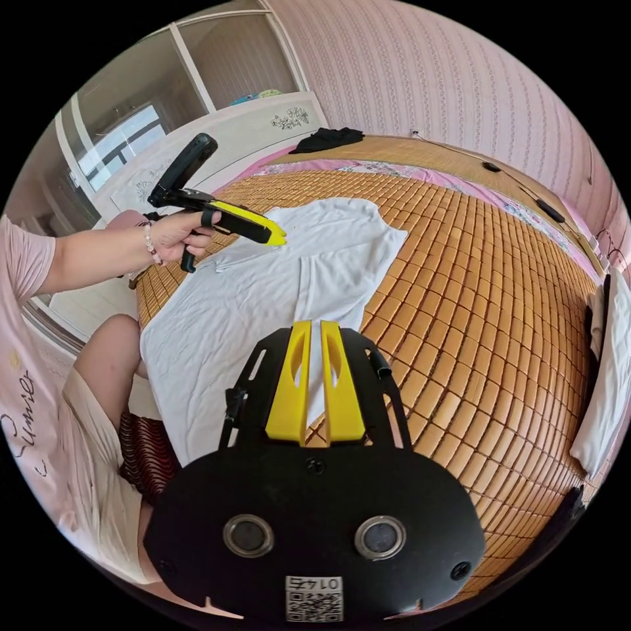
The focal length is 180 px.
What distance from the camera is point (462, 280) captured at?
0.764ft

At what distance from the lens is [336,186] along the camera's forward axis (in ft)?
1.63

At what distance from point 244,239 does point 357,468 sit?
1.645 feet

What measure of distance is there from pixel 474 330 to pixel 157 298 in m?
0.72

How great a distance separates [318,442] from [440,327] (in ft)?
0.68

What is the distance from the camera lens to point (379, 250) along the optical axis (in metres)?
0.30

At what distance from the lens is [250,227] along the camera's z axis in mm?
207

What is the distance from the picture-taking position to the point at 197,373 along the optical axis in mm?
259

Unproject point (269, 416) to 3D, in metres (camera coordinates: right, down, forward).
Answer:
(-0.018, 0.036, 0.063)

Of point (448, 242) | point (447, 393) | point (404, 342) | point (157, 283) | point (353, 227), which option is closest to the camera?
point (447, 393)

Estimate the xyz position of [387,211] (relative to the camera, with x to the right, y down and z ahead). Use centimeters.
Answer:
(16.3, -25.0, 36.1)

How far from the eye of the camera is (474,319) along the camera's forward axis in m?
0.20

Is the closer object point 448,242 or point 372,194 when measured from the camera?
point 448,242

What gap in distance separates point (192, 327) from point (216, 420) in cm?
19.3

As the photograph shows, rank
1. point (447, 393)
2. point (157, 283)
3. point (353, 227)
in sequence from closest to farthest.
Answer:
point (447, 393) < point (353, 227) < point (157, 283)

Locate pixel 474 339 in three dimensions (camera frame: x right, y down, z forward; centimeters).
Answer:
(20.9, 2.4, 18.8)

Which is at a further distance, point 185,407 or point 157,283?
point 157,283

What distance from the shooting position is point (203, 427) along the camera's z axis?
0.688ft

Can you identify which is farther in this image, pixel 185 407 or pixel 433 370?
pixel 185 407

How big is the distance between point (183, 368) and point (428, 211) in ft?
1.98

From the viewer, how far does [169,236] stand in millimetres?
180

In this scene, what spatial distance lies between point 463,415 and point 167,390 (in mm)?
446

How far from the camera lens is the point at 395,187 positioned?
42.1 centimetres
